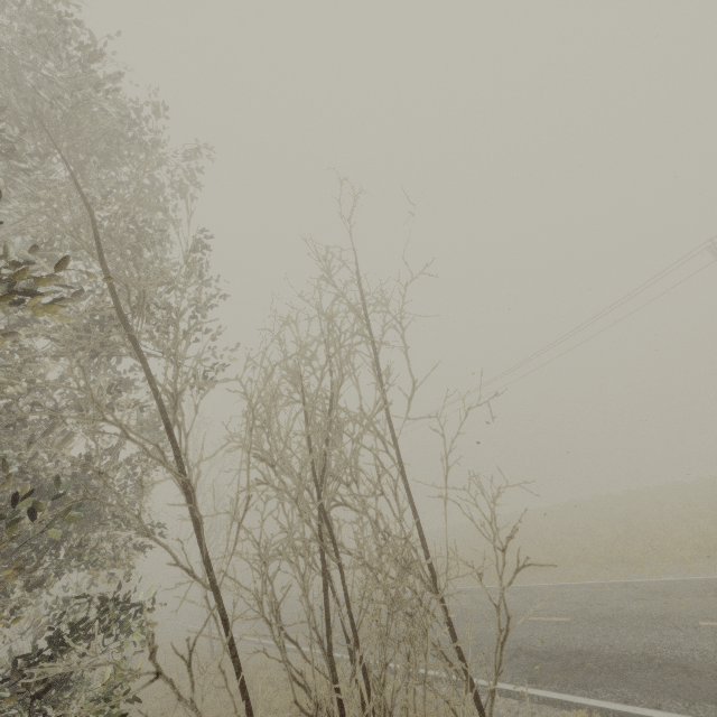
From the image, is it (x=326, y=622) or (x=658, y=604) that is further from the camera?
(x=658, y=604)

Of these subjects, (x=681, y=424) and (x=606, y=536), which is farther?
(x=681, y=424)

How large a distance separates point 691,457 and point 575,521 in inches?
1004

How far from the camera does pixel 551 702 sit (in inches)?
336

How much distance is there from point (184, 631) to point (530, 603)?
3304 cm

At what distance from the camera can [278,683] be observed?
1416 centimetres

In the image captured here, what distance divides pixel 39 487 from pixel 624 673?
44.1 ft

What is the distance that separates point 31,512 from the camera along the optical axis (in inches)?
168

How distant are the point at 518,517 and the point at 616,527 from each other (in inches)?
604

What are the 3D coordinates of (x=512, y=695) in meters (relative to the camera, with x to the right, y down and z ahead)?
(3.98, 8.71, 9.27)

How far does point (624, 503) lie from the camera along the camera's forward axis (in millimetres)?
25188

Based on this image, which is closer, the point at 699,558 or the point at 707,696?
the point at 707,696

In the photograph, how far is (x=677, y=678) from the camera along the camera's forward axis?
7824 millimetres

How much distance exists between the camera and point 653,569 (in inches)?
541

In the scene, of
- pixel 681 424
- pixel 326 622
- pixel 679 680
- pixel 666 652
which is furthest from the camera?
pixel 681 424

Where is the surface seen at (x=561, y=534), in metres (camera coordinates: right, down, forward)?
(13.13, 11.40, 23.16)

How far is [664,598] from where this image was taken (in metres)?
11.2

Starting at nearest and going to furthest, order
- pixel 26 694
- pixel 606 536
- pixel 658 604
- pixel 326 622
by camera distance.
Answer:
pixel 326 622
pixel 26 694
pixel 658 604
pixel 606 536

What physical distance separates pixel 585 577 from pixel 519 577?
326 centimetres
